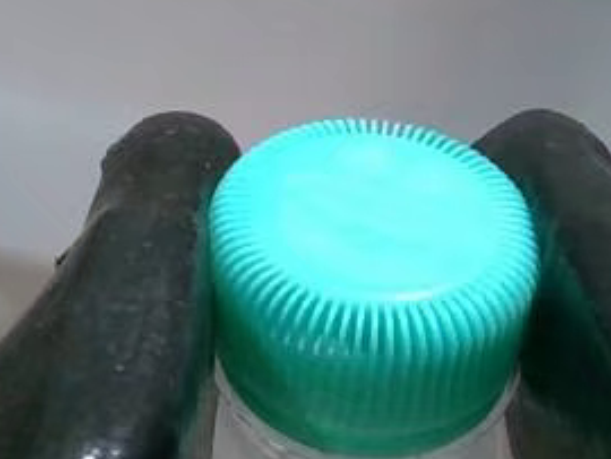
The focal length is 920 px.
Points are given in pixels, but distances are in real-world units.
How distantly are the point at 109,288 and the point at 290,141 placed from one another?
0.027m

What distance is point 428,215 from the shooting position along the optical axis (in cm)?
8.0

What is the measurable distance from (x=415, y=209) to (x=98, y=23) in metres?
0.252

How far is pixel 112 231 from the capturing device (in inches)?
2.90

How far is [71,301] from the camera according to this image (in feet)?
0.216

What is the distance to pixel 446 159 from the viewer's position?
0.086m

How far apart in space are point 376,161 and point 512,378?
22 millimetres

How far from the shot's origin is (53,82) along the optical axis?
1.069ft

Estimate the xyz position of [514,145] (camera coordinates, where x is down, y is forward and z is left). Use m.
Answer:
(-0.009, 0.092, -0.021)

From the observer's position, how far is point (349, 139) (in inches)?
3.42

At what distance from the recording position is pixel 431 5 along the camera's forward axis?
11.41 inches

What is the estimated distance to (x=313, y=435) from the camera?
79 millimetres

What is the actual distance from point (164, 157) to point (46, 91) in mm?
260

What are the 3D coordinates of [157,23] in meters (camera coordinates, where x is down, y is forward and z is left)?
(-0.071, 0.306, 0.051)

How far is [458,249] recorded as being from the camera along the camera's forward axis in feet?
0.254

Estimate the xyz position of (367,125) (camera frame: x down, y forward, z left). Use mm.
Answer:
(-10, 89, -6)
